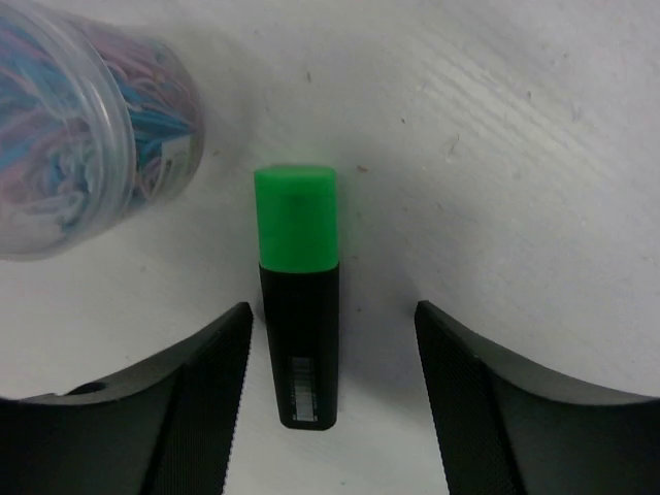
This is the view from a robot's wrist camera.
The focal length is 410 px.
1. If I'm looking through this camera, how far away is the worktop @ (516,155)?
0.128 m.
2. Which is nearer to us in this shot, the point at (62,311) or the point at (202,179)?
The point at (202,179).
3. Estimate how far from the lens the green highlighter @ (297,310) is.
0.140 m.
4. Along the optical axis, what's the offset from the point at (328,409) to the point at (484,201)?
-0.026 m.
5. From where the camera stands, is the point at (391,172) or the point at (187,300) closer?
The point at (391,172).
